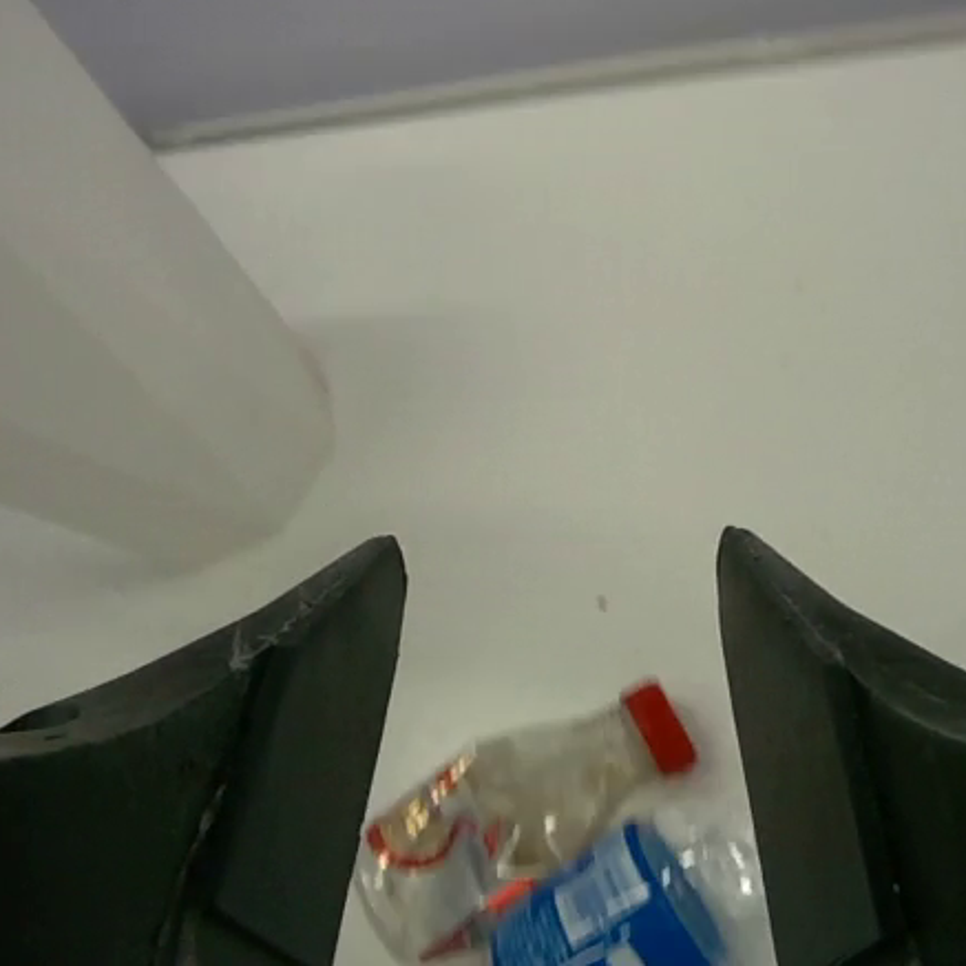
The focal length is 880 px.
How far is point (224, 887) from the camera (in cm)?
7.7
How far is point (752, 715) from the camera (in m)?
0.12
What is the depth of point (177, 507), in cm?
46.6
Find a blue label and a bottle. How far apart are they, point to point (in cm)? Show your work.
Blue label: pixel (622, 909), depth ~ 29.7 cm
Bottle: pixel (525, 799), depth ~ 35.3 cm
Offset across the image ~ 4.0 cm
Depth offset = 35.3 - 29.7 = 5.6 cm
Distance = sqrt(offset across the image**2 + depth offset**2) = sqrt(4.0**2 + 5.6**2) = 6.9 cm
